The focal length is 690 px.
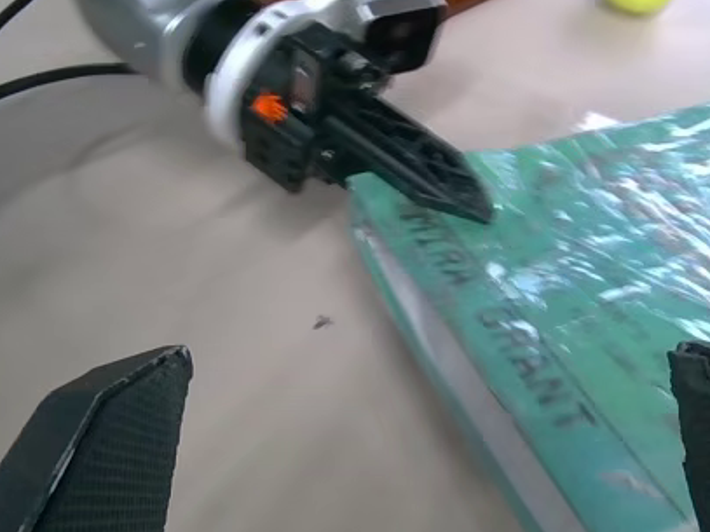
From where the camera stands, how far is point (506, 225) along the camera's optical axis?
26.1cm

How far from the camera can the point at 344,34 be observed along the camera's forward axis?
0.293 metres

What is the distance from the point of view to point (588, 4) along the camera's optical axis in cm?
49.1

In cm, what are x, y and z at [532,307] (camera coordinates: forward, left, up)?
(23.2, -6.1, -1.5)

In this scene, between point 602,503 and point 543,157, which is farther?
point 543,157

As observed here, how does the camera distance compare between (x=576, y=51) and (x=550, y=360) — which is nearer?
(x=550, y=360)

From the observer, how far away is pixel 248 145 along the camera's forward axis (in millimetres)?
296

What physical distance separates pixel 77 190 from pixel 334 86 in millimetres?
145

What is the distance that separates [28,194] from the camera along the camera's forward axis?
331mm

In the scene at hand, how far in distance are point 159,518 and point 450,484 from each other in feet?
0.542

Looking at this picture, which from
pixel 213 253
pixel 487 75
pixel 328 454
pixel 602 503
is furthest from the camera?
pixel 487 75

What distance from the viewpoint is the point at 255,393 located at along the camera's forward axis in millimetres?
260

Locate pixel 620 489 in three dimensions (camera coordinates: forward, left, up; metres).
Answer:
(0.187, -0.075, -0.063)

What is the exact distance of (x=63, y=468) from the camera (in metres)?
0.065

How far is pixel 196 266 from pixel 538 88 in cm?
23.6

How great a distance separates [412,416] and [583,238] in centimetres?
9.3

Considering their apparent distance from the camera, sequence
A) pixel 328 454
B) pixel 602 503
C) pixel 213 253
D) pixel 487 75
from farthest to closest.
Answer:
pixel 487 75
pixel 213 253
pixel 328 454
pixel 602 503

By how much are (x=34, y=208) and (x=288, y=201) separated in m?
0.121

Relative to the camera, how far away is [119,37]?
0.999 feet

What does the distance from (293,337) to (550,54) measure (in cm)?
27.7

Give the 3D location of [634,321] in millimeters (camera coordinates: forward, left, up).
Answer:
(226, -94, -19)

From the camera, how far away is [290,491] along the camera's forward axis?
23.2 centimetres
